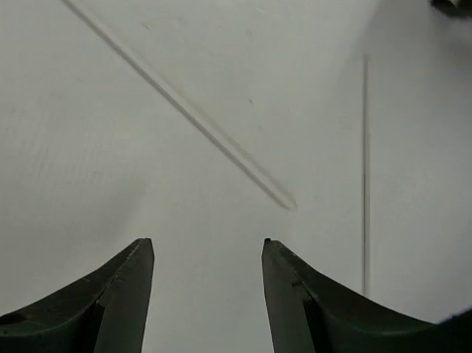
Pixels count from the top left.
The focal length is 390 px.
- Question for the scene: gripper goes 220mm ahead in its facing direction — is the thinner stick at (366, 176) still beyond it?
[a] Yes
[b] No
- [b]
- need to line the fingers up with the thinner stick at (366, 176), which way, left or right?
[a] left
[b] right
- [b]
